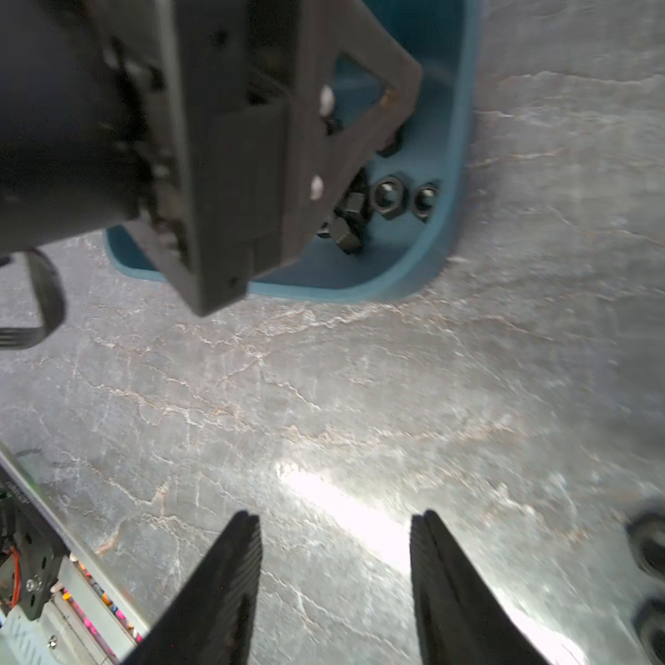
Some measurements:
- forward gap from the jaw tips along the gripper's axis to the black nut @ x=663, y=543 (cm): 3.6
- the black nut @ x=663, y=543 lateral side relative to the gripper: right
